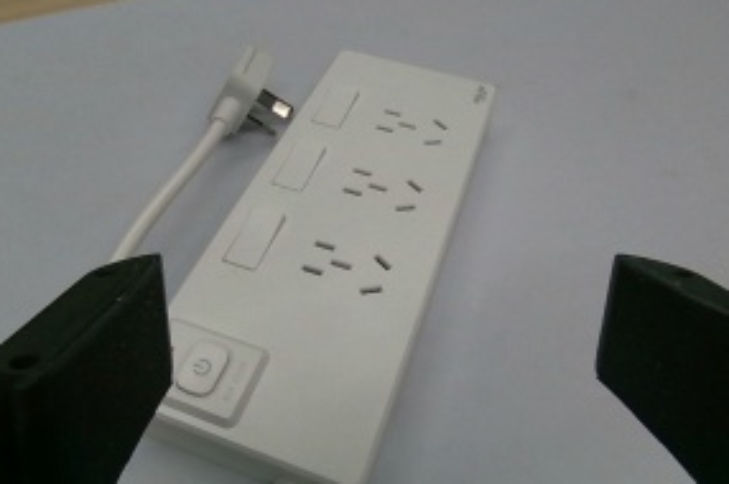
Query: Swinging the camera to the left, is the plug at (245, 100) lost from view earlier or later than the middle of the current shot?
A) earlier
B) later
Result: B) later
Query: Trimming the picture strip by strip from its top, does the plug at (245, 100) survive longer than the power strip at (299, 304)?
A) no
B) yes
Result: A) no
